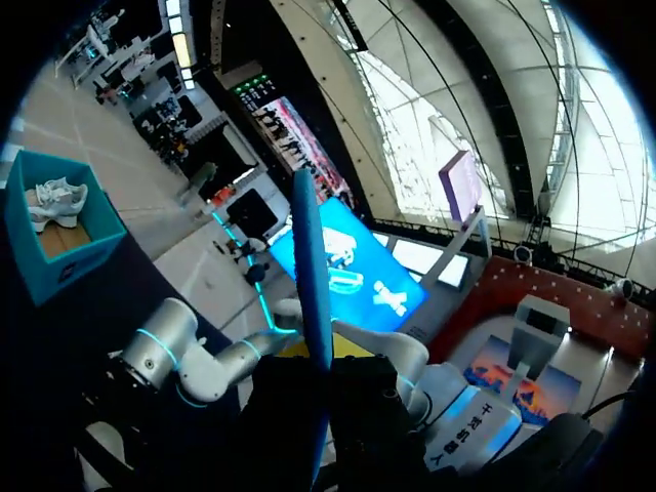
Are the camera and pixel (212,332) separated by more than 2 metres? nope
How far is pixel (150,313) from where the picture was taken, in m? 0.51 metres
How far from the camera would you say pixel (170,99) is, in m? 4.11 metres
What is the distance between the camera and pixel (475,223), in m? 2.09 metres
